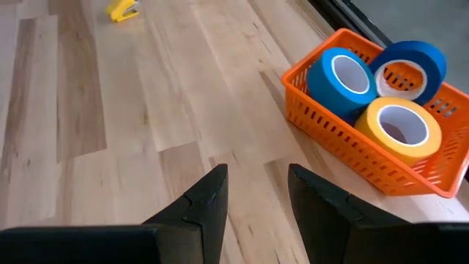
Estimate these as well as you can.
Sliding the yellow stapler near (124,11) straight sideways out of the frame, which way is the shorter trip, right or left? Left
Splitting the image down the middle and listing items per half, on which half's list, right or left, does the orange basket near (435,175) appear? Right
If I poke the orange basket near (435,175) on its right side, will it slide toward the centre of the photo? Yes
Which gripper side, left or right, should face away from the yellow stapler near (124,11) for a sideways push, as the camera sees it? Right
